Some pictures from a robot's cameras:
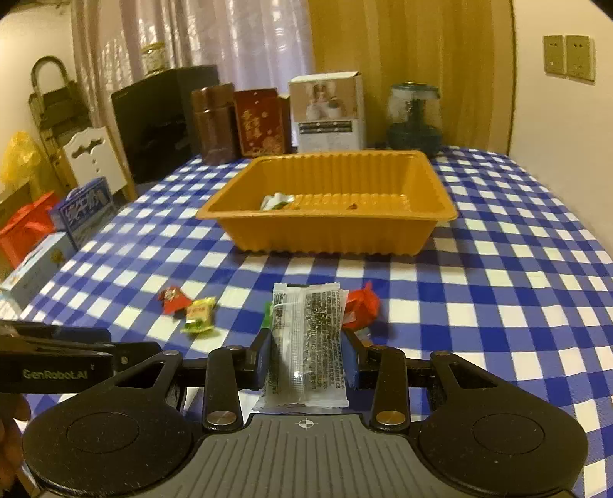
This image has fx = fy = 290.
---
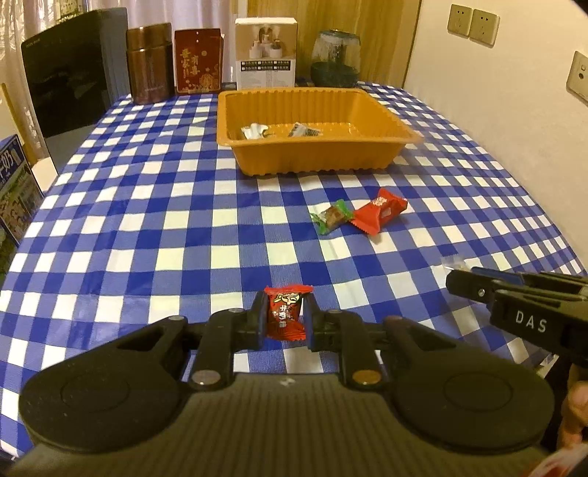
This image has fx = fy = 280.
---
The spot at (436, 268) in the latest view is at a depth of 27 cm.
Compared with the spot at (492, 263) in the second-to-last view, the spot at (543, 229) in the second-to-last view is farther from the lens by 5 cm.
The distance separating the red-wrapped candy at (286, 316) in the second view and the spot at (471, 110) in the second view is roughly 70 cm.
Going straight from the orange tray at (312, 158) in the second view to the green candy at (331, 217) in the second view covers 10 cm.
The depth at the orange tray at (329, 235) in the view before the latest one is 30 cm.
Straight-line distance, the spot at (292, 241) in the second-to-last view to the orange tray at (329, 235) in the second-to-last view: 5 cm.
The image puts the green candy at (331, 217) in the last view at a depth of 30 cm.
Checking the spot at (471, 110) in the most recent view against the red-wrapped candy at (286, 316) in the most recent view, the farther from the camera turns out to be the spot at (471, 110) in the most recent view.
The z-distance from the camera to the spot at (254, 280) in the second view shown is 25 cm.
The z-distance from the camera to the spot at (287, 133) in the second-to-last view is 64 cm.
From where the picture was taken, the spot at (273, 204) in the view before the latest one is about 40 cm away.
